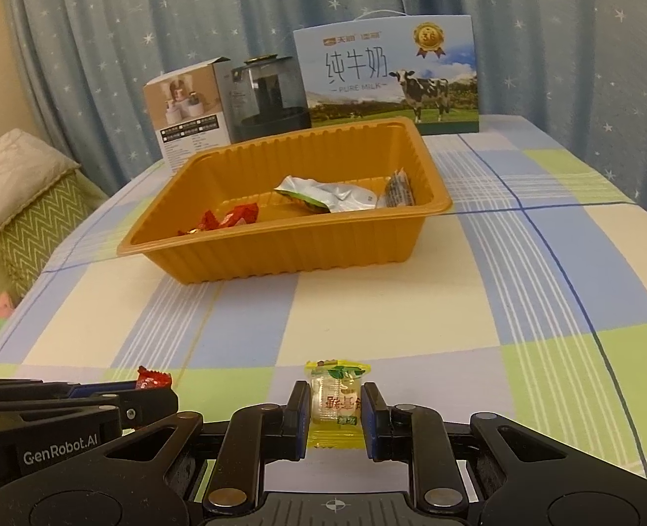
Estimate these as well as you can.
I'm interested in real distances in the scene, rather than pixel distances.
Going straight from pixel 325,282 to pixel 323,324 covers 46 mm.
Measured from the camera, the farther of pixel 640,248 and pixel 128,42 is pixel 128,42.
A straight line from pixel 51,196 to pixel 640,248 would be 1451 mm long.
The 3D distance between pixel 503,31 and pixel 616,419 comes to 736 mm.
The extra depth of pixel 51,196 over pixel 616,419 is 851 mm.
